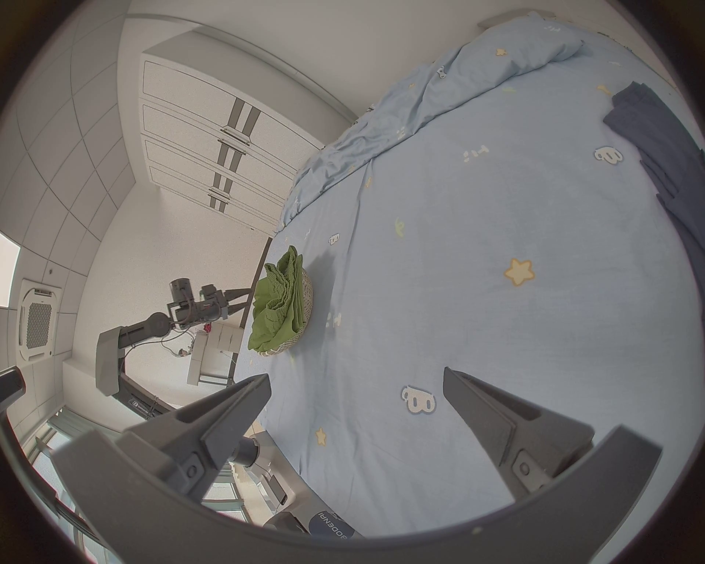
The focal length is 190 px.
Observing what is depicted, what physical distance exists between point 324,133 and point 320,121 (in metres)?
0.12

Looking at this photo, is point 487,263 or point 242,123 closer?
point 487,263

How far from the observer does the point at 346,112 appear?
1.20 meters

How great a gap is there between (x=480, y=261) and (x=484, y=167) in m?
0.17

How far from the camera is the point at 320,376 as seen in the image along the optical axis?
1.220ft

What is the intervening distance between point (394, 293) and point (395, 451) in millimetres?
236

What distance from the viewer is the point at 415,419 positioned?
206 mm

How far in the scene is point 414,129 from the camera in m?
0.42

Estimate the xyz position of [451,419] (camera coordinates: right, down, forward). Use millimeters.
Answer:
(116, 158, 176)

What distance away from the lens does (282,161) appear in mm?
1214

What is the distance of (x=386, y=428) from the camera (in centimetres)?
22.8

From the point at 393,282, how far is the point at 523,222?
0.699 ft

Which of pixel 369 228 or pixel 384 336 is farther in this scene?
pixel 369 228

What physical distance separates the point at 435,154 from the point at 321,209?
488mm

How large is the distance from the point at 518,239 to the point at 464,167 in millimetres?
179

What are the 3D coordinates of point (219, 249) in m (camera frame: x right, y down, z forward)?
(-1.886, -0.485, 2.370)

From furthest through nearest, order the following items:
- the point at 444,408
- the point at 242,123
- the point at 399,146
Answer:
the point at 242,123
the point at 399,146
the point at 444,408

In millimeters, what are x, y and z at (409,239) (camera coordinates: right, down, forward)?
(103, -78, 325)

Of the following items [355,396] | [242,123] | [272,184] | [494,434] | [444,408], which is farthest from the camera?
[272,184]

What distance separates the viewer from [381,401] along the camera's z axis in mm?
253

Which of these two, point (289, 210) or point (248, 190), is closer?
point (289, 210)

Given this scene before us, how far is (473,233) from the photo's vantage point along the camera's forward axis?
0.24 metres

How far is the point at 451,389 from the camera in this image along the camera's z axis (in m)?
0.08
